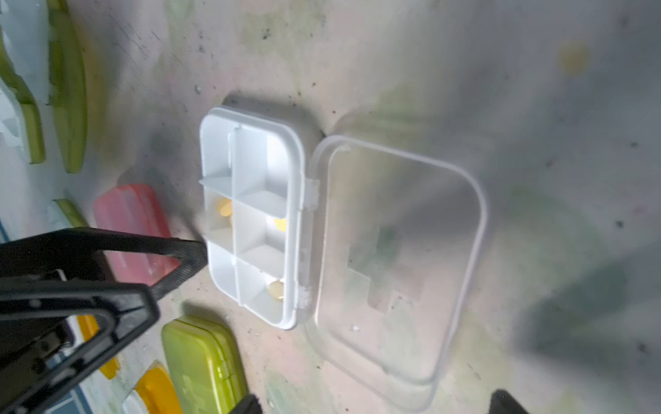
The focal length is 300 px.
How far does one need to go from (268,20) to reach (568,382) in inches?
6.89

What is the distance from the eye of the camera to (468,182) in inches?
3.89

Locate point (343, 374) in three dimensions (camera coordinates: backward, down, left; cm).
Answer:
(-15.6, 8.3, -0.8)

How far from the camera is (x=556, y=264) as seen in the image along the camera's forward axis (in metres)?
0.086

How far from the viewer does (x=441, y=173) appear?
10.4cm

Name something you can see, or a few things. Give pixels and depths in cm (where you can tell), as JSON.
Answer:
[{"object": "clear lid", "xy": [399, 270]}, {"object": "white tray", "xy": [254, 223], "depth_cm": 16.2}]

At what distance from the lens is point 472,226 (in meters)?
0.100

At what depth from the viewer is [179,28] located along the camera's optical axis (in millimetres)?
184

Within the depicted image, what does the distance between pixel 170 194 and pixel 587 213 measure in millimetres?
238

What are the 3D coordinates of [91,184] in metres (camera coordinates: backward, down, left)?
(-0.328, -0.018, 0.228)

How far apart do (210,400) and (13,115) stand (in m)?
0.373

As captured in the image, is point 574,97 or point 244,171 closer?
point 574,97

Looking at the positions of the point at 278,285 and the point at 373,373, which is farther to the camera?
the point at 278,285

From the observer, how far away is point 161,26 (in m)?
0.194

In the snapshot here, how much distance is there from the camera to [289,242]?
14.3cm

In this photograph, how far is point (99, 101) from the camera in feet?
0.886

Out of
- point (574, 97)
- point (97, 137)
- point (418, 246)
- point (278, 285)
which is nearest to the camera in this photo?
point (574, 97)

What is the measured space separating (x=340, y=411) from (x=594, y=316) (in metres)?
0.135
